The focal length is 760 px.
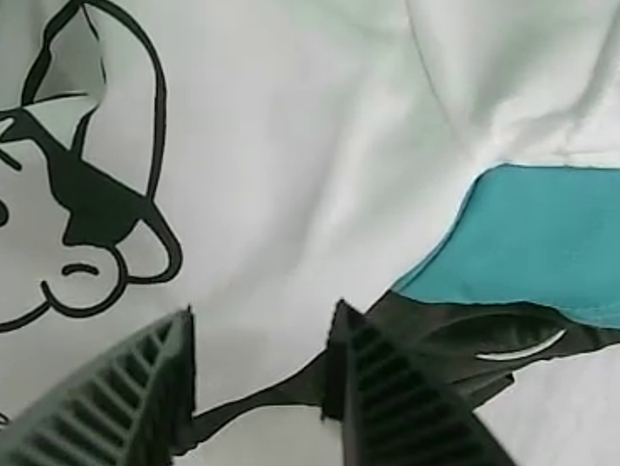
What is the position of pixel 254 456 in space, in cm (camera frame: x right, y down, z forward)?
(-2.1, 8.5, 29.4)

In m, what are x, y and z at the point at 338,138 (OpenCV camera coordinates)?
(0.007, -0.024, 0.197)

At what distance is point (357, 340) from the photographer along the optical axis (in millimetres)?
122

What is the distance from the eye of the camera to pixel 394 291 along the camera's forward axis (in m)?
0.219

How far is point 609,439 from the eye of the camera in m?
0.277

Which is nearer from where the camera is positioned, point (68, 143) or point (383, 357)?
point (383, 357)

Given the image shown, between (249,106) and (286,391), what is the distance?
0.111 metres

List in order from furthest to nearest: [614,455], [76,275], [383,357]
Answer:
1. [614,455]
2. [76,275]
3. [383,357]

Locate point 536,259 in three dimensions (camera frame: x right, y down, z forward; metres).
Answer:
(0.059, 0.007, 0.206)

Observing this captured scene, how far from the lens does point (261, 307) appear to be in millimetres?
200

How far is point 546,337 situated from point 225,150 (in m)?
0.117

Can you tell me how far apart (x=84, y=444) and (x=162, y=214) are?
0.105 metres

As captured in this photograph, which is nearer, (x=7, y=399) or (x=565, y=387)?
(x=7, y=399)

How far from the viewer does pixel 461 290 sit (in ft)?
0.689

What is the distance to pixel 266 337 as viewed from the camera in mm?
203

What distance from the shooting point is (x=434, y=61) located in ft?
0.670

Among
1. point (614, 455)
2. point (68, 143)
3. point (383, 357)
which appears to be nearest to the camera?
point (383, 357)

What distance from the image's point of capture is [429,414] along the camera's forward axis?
0.340 feet

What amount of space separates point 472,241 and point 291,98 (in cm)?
6.0

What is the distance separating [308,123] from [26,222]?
7.9 centimetres

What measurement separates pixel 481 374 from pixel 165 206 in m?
0.124

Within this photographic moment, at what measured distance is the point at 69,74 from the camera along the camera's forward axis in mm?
216

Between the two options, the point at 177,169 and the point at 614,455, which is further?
the point at 614,455
